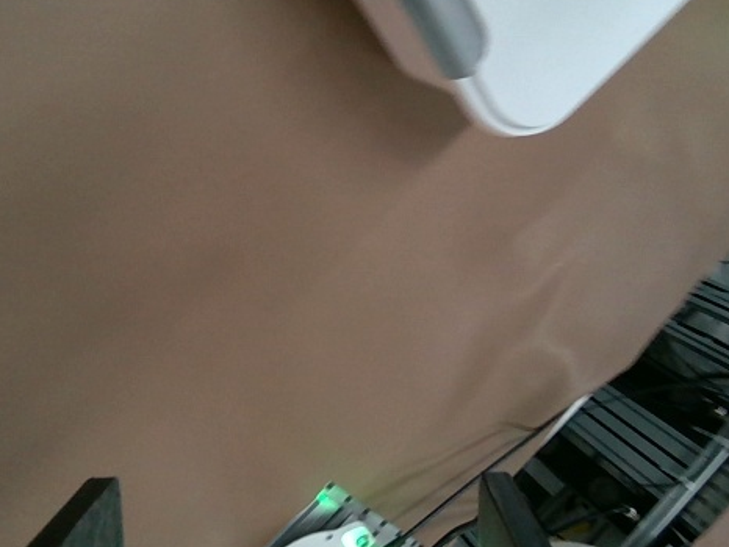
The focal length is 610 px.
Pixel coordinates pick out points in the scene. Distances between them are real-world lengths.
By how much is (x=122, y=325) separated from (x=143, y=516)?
0.694 ft

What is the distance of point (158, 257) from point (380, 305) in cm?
23.3

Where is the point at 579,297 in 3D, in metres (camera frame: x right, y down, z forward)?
(0.272, 0.030, 0.777)

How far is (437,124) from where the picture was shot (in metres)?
0.577

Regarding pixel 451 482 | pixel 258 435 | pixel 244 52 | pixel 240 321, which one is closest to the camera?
pixel 244 52

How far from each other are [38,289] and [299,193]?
226 mm

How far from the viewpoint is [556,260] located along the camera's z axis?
28.73 inches

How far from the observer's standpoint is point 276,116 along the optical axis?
0.500 metres

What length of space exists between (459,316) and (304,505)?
275mm

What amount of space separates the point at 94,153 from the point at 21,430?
243 millimetres

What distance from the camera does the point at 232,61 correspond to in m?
0.466

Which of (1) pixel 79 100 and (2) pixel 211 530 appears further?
(2) pixel 211 530

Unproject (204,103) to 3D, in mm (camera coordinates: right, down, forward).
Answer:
(-126, -133, 468)

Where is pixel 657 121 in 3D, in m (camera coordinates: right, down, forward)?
(0.347, -0.181, 0.723)

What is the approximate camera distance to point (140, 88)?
442mm

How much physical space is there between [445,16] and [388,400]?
442 mm

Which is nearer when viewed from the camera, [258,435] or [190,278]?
[190,278]

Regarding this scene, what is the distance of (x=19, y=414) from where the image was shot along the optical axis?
491mm

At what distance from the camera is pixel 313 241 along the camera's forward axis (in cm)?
56.2

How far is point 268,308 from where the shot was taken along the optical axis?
22.29 inches

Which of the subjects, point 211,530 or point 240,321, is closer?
point 240,321

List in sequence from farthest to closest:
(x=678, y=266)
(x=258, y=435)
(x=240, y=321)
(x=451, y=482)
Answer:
(x=678, y=266) → (x=451, y=482) → (x=258, y=435) → (x=240, y=321)

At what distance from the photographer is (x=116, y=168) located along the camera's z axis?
0.455 metres
